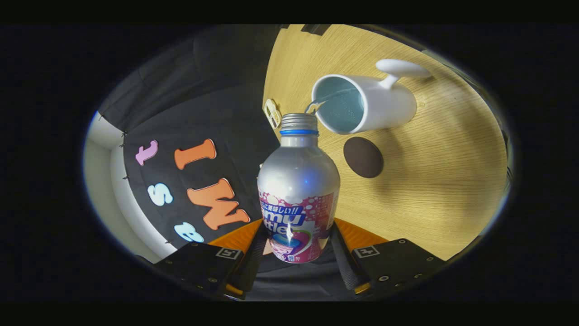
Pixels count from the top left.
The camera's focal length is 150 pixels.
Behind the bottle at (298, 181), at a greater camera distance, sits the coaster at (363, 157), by 121 mm.
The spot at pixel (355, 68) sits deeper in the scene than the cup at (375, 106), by 56 mm.
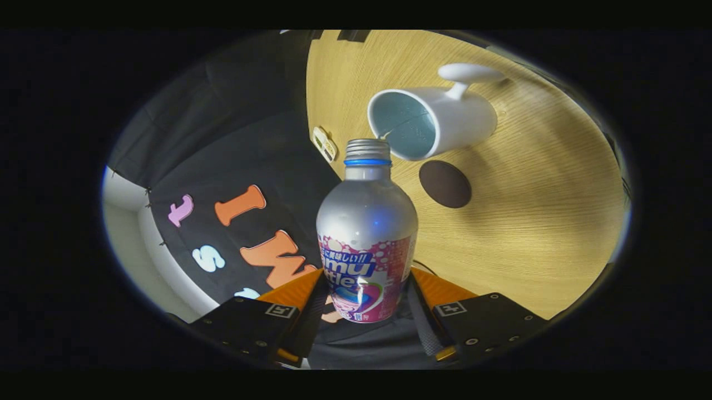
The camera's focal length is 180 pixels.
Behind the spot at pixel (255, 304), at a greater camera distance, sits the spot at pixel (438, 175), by 152 mm.
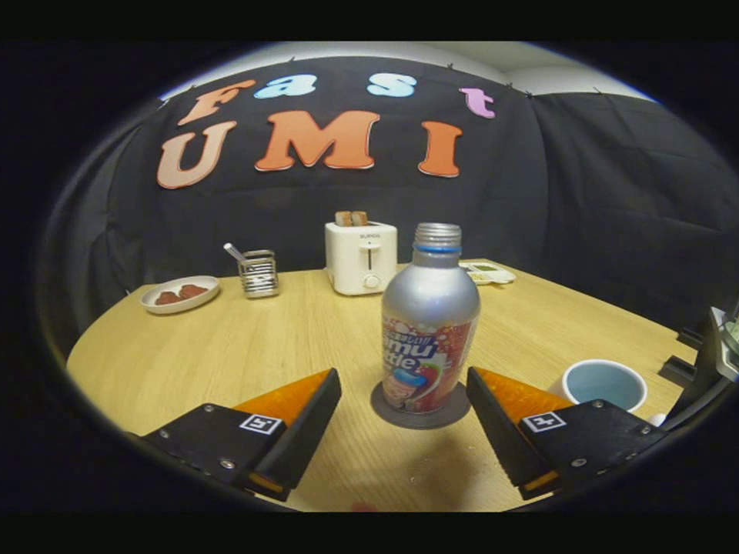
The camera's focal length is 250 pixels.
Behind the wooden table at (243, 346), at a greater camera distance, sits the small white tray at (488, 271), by 257 mm.
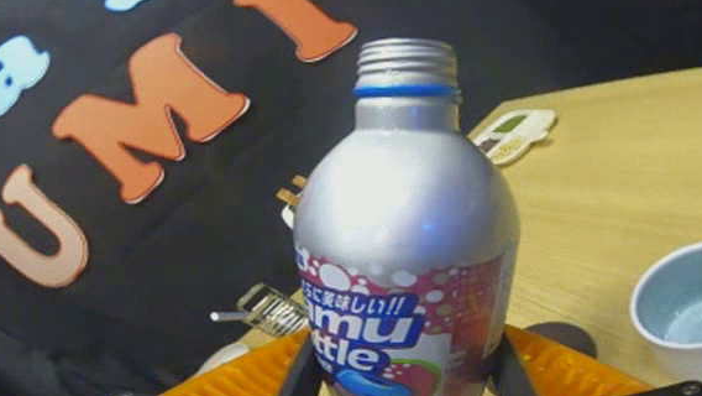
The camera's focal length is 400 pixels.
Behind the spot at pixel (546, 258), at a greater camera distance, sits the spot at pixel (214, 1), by 270 mm.
